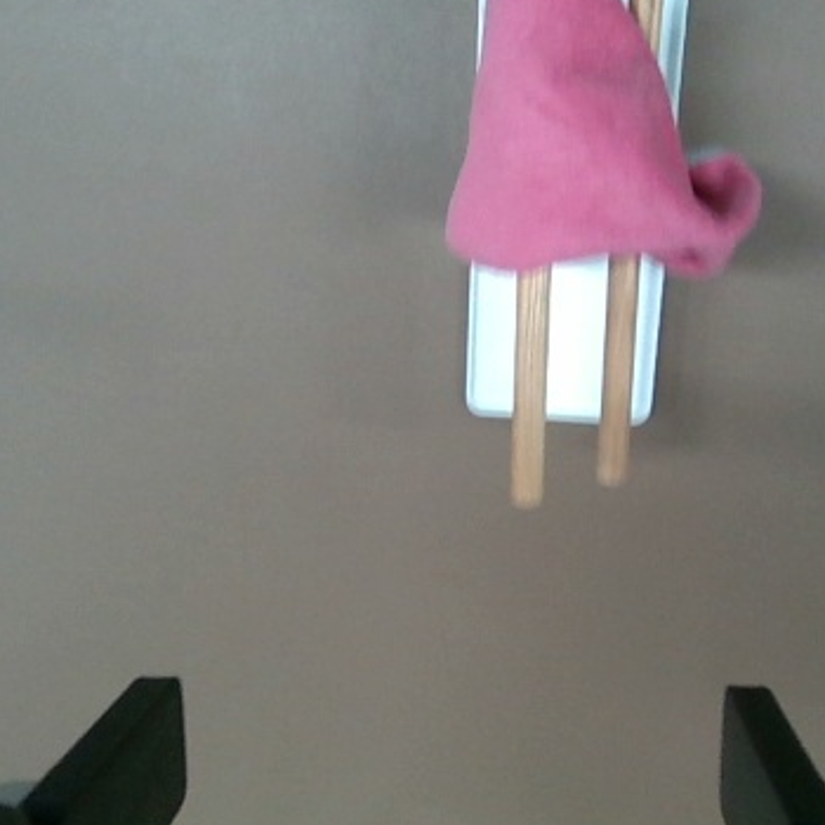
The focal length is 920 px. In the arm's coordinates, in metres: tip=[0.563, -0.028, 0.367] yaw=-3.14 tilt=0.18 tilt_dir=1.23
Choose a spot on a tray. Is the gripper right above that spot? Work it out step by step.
Tray: pixel (571, 319)
Going straight down, the gripper lands at: (522, 393)
Offset right in the picture ≈ 0.022 m
Offset up in the picture ≈ 0.011 m
Picture right, in the arm's axes = (cos(yaw), sin(yaw)) = (cos(-3.14), sin(-3.14)) = (-1.000, -0.002)
Picture up, in the arm's axes = (-sin(yaw), cos(yaw)) = (0.002, -1.000)
Move = offset right · picture right + offset up · picture up = 0.022 · (-1.000, -0.002) + 0.011 · (0.002, -1.000) = (-0.022, -0.011) m
Target = tip + move = (0.563, -0.028) + (-0.022, -0.011) = (0.541, -0.039) m
Length of the move = √((-0.022)² + (-0.011)²) = 0.025 m
Lined up (within 0.02 m)? 0.025 ≥ 0.02, so no
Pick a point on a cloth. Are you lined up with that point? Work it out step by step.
Cloth: pixel (576, 121)
Going straight down, the gripper lands at: (522, 393)
Offset right in the picture ≈ 0.024 m
Offset up in the picture ≈ 0.112 m
Picture right, in the arm's axes = (cos(yaw), sin(yaw)) = (cos(-3.14), sin(-3.14)) = (-1.000, -0.002)
Picture up, in the arm's axes = (-sin(yaw), cos(yaw)) = (0.002, -1.000)
Move = offset right · picture right + offset up · picture up = 0.024 · (-1.000, -0.002) + 0.112 · (0.002, -1.000) = (-0.024, -0.112) m
Target = tip + move = (0.563, -0.028) + (-0.024, -0.112) = (0.539, -0.140) m
Length of the move = √((-0.024)² + (-0.112)²) = 0.115 m
Lined up (within 0.02 m)? 0.115 ≥ 0.02, so no
